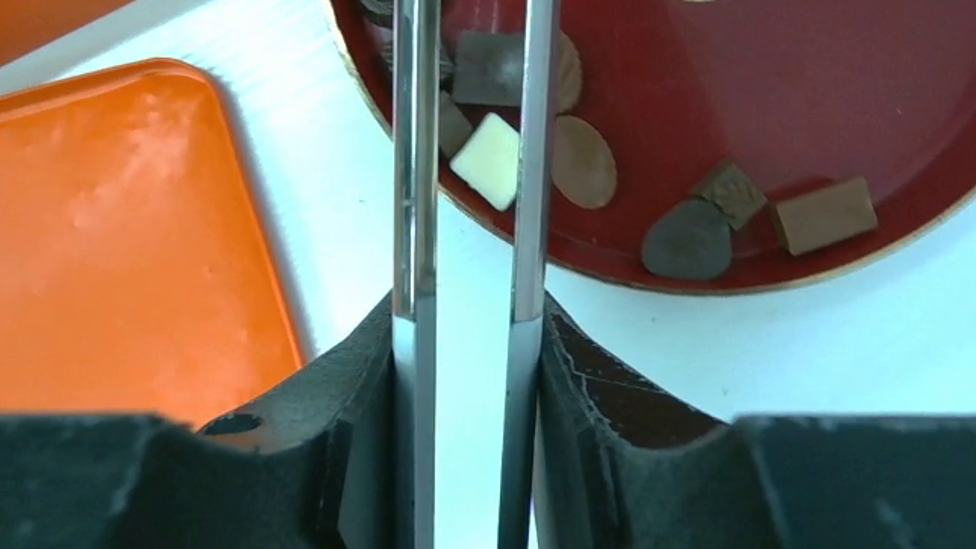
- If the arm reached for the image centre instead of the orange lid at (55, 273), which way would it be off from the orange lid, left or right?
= right
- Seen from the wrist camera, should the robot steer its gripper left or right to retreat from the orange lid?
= right
